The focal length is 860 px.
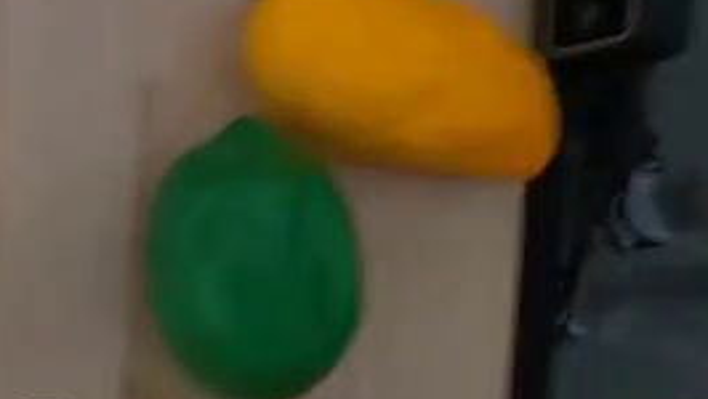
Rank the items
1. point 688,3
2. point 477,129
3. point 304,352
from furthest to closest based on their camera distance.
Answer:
1. point 688,3
2. point 477,129
3. point 304,352

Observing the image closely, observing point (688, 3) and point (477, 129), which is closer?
point (477, 129)

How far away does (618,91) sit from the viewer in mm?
319

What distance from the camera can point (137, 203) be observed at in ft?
0.930

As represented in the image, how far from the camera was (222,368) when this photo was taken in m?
0.247

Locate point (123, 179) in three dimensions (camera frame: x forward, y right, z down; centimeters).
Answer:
(28.2, -7.6, -0.6)

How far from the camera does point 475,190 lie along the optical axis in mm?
341

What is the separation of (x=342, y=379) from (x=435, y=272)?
0.181ft

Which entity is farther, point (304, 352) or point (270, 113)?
point (270, 113)

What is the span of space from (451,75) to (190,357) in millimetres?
119

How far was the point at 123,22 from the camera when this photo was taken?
0.284 meters

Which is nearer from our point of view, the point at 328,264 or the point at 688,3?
the point at 328,264

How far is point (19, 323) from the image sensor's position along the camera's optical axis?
0.870 ft

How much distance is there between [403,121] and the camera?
0.274 metres

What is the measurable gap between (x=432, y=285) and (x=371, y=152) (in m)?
0.073

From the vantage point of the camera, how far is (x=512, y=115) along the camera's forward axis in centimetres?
29.3

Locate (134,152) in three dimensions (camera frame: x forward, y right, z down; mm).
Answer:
(284, -73, -15)

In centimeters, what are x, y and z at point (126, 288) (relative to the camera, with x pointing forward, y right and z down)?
(28.1, -7.6, 3.0)

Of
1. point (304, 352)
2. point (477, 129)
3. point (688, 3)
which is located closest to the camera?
point (304, 352)

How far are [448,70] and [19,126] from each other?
0.444 feet

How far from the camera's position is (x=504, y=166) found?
0.304m

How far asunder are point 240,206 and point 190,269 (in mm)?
23
